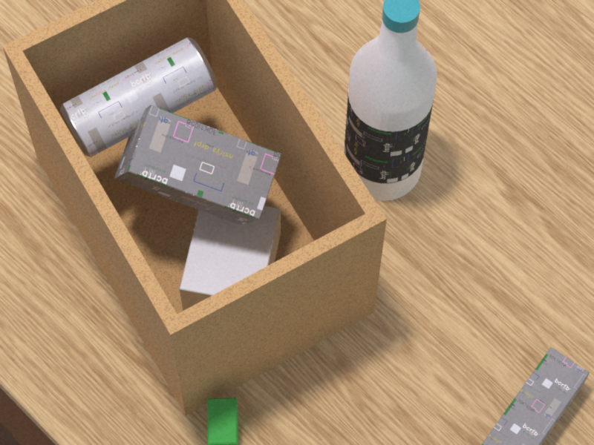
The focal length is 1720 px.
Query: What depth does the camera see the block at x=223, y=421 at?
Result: Approx. 152 cm.
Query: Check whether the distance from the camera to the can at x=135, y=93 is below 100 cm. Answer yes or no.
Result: No.
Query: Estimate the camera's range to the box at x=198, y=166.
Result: Approx. 148 cm.
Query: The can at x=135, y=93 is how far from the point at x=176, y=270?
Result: Approx. 20 cm.
